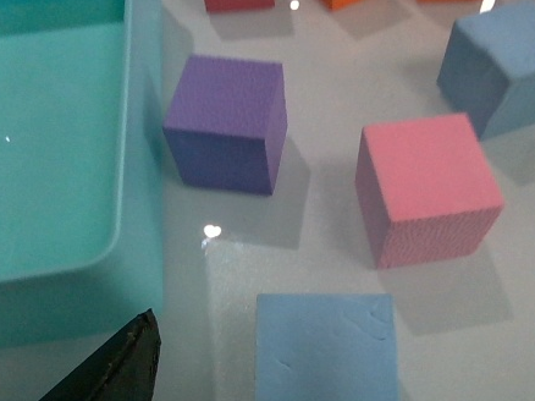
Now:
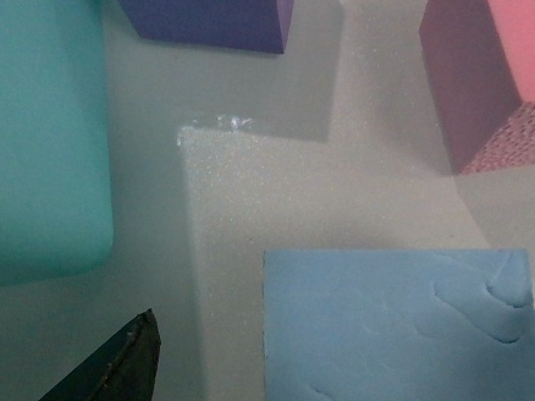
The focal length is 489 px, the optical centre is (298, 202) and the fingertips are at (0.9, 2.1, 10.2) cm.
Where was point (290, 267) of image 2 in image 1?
[270, 302]
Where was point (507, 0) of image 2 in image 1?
[385, 171]
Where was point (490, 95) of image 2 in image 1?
[380, 219]
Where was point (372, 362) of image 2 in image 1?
[310, 349]
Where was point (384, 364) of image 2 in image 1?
[316, 350]
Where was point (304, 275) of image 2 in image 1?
[278, 306]
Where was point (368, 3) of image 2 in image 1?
[324, 165]
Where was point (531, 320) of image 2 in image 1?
[392, 329]
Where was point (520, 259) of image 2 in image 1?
[388, 299]
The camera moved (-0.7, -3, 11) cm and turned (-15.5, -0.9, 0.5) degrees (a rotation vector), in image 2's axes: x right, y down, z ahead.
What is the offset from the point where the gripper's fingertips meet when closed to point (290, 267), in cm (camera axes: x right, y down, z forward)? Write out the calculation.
Same point in image 1: (270, 302)
Lens distortion: small
With the camera's turn undone = (270, 302) rotated by (15.5, 0.9, -0.5) degrees = (278, 168)
Shift in y = 168 - 267 = -99 px
Pixels from centre = 168 - 202 = -34 px
Depth = (focal length × move down - pixels from centre × move ahead) / shift = (489 × (-3) - (-34) × 11) / (-99) = (-1467 - (-374)) / (-99) = -1093 / (-99) = 11.0 cm
Right of the camera = (x - centre x) × depth / focal length = (290 - 298) × 11.0 / 489 = -0.2 cm
Down from the camera = (y - centre y) × depth / focal length = (267 - 202) × 11.0 / 489 = 1.5 cm
Offset = (right, down, depth) - fingertips = (-0.2, 1.5, 11.0) - (0.9, 2.1, 10.2) = (-1.1, -0.6, 0.8) cm
Would closing now pinch that exact spot? maybe
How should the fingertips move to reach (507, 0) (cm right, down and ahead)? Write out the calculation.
Same point in image 1: (385, 171)
Lens distortion: small
With the camera's turn undone = (385, 171) rotated by (15.5, 0.9, -0.5) degrees = (397, 31)
Shift in x = 397 - 507 = -110 px
Pixels from centre = 397 - 298 = 99 px
Depth = (focal length × move right - pixels from centre × move ahead) / shift = (489 × (-0.7) - 99 × 11) / (-110) = (-342.3 - 1089) / (-110) = -1431.3 / (-110) = 13.0 cm
Right of the camera = (x - centre x) × depth / focal length = (507 - 298) × 13.0 / 489 = 5.6 cm
Down from the camera = (y - centre y) × depth / focal length = (0 - 202) × 13.0 / 489 = -5.4 cm
Offset = (right, down, depth) - fingertips = (5.6, -5.4, 13.0) - (0.9, 2.1, 10.2) = (4.7, -7.5, 2.8) cm
Would closing now pinch that exact spot? no
